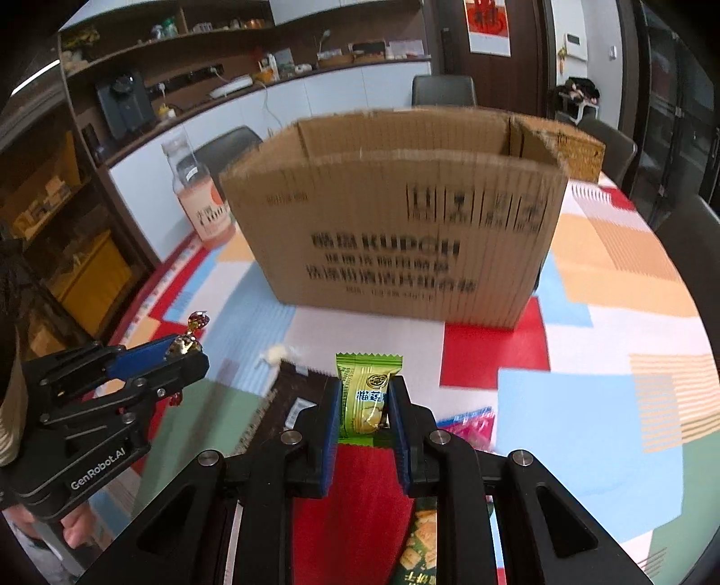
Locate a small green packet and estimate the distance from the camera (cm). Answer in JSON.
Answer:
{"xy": [367, 396], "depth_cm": 11.5}

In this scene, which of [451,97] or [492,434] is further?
[451,97]

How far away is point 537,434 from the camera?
16.5 cm

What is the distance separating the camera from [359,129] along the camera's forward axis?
0.815 ft

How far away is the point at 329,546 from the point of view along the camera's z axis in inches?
5.49

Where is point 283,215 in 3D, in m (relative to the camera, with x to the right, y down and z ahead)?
(-0.057, -0.067, 0.184)

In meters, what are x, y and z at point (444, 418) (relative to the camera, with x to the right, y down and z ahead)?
(0.060, 0.081, 0.189)

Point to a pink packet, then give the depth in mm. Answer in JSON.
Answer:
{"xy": [468, 425], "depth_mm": 176}

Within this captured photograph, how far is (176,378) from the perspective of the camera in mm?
117

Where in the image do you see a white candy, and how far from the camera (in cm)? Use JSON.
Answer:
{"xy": [276, 353], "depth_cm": 24.0}

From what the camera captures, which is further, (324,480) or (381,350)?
(381,350)

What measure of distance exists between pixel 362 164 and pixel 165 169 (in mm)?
1092

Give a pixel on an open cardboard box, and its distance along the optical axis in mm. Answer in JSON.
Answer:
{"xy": [396, 234], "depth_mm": 175}

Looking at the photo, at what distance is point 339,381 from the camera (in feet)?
0.371

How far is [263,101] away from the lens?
3.873 ft

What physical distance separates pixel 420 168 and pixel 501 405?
0.578ft

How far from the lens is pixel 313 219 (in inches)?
7.15

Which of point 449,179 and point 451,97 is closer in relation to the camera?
point 449,179

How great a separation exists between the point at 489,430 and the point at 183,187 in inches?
18.37

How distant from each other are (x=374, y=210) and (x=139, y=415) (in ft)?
0.563

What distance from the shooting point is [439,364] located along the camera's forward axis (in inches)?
8.63
